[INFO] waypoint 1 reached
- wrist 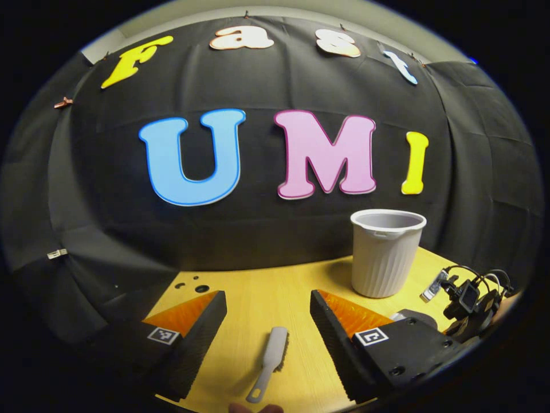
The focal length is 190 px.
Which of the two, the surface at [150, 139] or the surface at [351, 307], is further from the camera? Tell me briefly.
The surface at [150, 139] sits farther back.
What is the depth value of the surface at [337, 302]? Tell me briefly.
The surface at [337, 302] sits about 4.2 inches away.
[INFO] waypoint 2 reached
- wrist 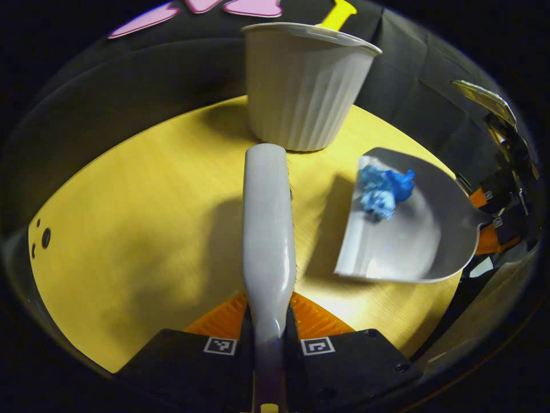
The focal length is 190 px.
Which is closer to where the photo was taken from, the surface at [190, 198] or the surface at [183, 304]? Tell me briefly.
The surface at [183, 304] is closer.
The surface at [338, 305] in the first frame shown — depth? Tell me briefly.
I'd say 4.0 inches.
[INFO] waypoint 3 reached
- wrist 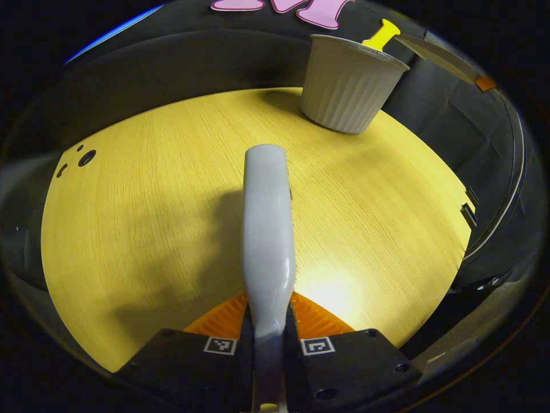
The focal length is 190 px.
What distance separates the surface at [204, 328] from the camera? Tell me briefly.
Roughly 2.7 inches from the viewpoint.
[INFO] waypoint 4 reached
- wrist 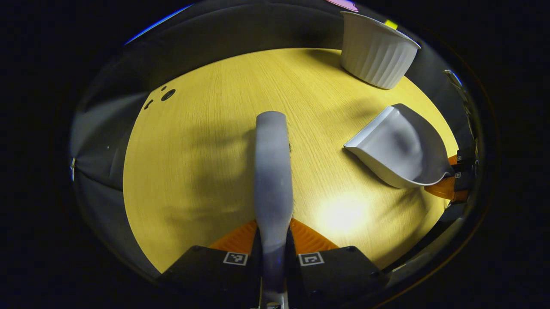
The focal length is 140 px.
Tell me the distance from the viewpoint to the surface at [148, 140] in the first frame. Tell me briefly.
12.0 inches, roughly.
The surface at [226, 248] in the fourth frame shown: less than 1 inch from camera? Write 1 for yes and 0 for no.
0
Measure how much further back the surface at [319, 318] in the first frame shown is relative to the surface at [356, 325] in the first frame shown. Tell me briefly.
It's 1.0 inches farther away.
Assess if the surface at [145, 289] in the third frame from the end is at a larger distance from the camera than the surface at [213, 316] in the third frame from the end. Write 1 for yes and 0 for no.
1
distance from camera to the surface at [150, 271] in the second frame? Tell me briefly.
About 6.6 inches from the camera.
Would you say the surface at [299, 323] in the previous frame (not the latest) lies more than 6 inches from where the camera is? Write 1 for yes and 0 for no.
0
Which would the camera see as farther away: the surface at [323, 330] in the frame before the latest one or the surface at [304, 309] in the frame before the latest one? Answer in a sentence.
The surface at [304, 309] in the frame before the latest one is the more distant one.
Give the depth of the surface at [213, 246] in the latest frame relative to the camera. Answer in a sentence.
The camera is 2.6 inches from the surface at [213, 246] in the latest frame.
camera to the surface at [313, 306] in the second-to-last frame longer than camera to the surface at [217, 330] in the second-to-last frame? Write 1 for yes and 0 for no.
1
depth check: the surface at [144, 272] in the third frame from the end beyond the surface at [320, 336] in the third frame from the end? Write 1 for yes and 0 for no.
1
